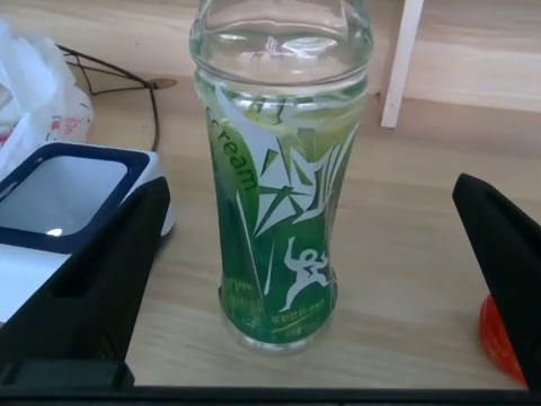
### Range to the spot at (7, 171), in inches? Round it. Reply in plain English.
Relative to the camera, the spot at (7, 171) sits at a depth of 13 inches.

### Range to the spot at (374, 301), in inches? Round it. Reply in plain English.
Relative to the camera, the spot at (374, 301) sits at a depth of 9 inches.

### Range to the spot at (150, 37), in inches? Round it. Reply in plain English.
Relative to the camera, the spot at (150, 37) sits at a depth of 22 inches.

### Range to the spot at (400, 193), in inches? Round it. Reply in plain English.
Relative to the camera, the spot at (400, 193) sits at a depth of 13 inches.

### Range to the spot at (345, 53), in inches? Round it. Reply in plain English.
Relative to the camera, the spot at (345, 53) sits at a depth of 4 inches.

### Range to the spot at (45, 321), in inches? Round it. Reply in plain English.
Relative to the camera, the spot at (45, 321) sits at a depth of 3 inches.

